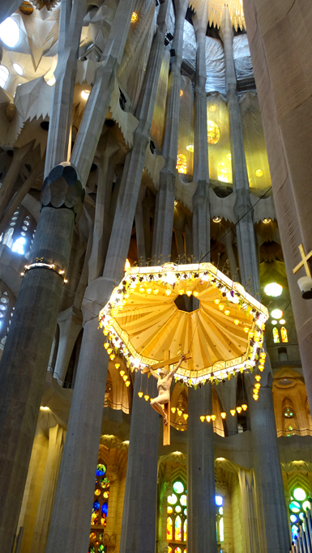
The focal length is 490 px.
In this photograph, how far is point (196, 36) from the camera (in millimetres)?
27142

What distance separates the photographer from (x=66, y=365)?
18.8 m

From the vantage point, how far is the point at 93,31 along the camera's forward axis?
18.1m

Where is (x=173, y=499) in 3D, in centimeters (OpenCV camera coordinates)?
(71, 940, 2092)

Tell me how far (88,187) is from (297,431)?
562 inches

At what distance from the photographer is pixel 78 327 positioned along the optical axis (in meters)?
19.4

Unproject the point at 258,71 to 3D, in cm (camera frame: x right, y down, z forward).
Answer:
(128, -257, 620)

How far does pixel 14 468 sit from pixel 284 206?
7.16 metres

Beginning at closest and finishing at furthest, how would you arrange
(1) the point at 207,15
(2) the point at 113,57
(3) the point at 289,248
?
1. (3) the point at 289,248
2. (2) the point at 113,57
3. (1) the point at 207,15

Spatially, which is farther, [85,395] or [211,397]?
[211,397]

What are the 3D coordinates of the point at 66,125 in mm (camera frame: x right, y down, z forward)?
(-2447, -4098, 13308)

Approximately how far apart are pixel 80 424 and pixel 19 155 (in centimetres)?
925

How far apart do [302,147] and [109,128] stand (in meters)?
13.0

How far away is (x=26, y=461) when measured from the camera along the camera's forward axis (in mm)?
9430

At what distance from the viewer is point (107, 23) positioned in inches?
705

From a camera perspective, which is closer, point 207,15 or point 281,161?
point 281,161

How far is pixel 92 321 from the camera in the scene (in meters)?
14.2

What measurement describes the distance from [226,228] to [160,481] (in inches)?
453

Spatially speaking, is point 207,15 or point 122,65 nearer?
point 122,65

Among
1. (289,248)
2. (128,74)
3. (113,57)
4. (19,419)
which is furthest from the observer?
(128,74)

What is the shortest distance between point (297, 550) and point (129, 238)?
10.6m

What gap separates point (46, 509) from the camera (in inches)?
654

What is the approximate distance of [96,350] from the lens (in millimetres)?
13707
